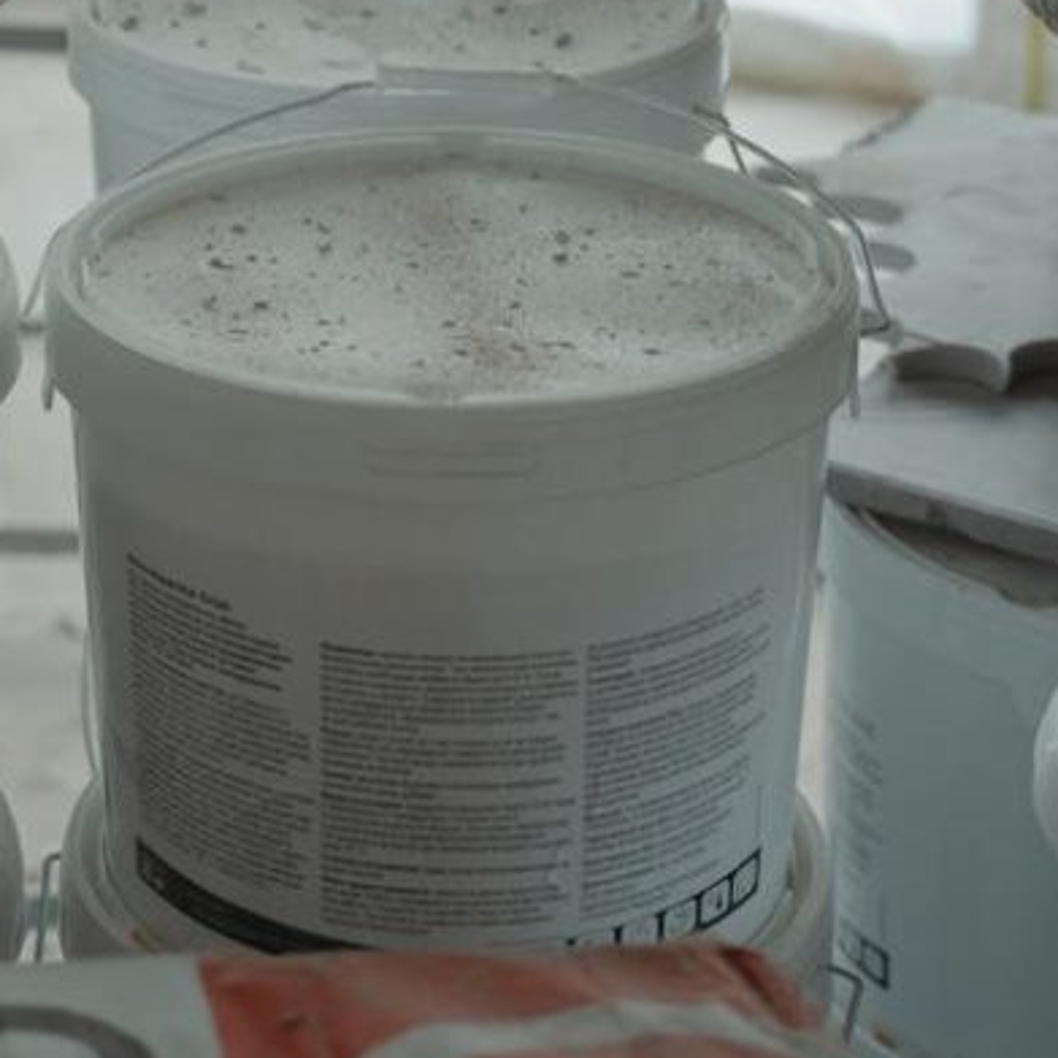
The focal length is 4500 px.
### Can you tell how far the bucket rim at 431,412 is from the camera?
Options: 1.6 m | 1.1 m
1.6 m

### Depth-wise, which is further back, pixel 204,472 or the metal wire bucket handle at 556,79?
Options: the metal wire bucket handle at 556,79 | pixel 204,472
the metal wire bucket handle at 556,79

### Kindly provide the distance between the metal wire bucket handle at 556,79 and pixel 366,642.
Options: 0.7 m | 2.4 m | 1.3 m | 0.4 m
0.4 m

### I need to know if the white bucket lid at 450,315 is closer than 0.7 m to the camera.
Options: Yes | No
No

### Between pixel 951,277 and pixel 366,642, which is nearer the lens?
Options: pixel 951,277 | pixel 366,642
pixel 366,642

### How far is pixel 980,380 from where the picture was taken?
Options: 1.0 m | 0.4 m | 2.1 m
2.1 m

